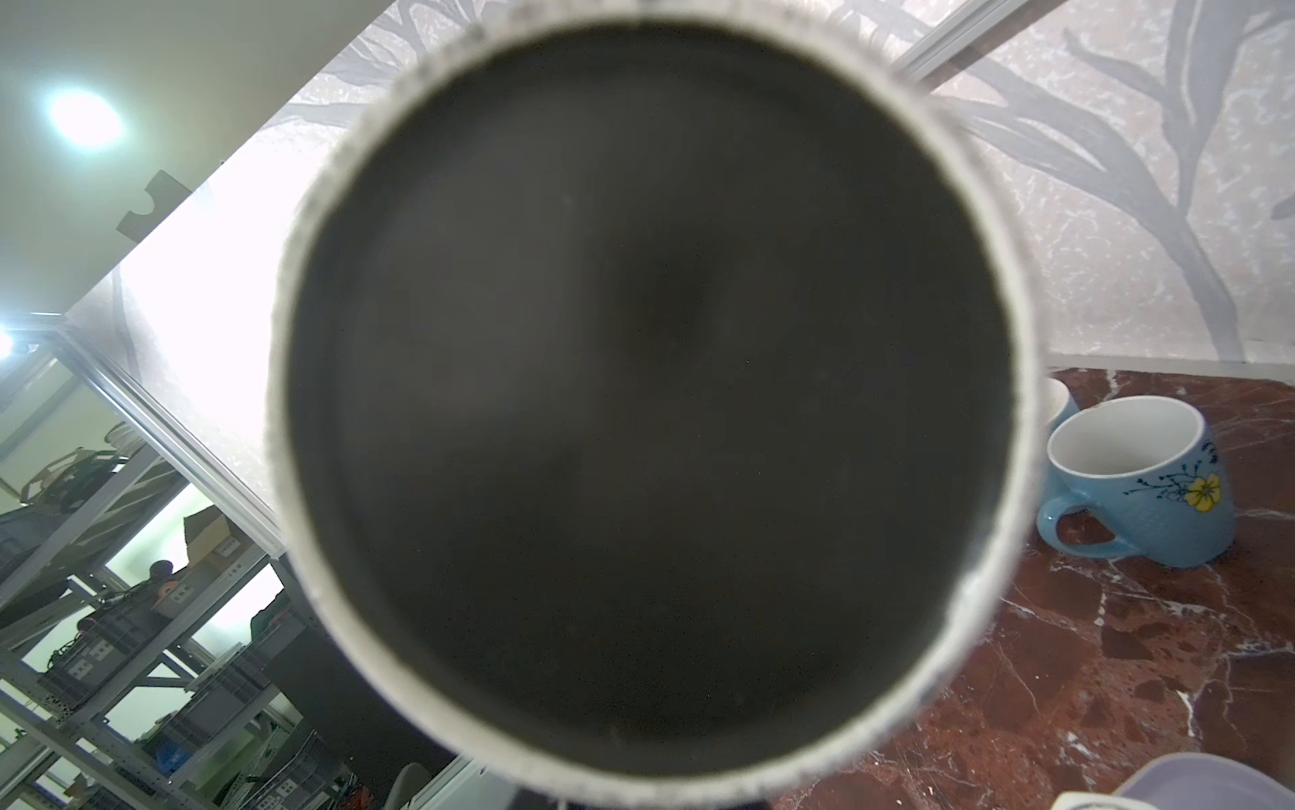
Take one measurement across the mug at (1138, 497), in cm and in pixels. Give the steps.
Actual size ~ 11.4 cm
Endpoints: (1132, 554), (1150, 395)
Size in the image = sqrt((1150 - 1132)**2 + (554 - 395)**2) = 160 px
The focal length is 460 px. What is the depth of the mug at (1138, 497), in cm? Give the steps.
Distance from the camera = focal length * actual size / size in the image = 460 * 11.4 / 160 = 32.8 cm
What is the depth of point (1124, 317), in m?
0.506
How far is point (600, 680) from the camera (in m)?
0.062
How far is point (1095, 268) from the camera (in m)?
0.498
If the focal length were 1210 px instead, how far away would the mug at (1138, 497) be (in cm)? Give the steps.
Distance from the camera = focal length * actual size / size in the image = 1210 * 11.4 / 160 = 86.2 cm
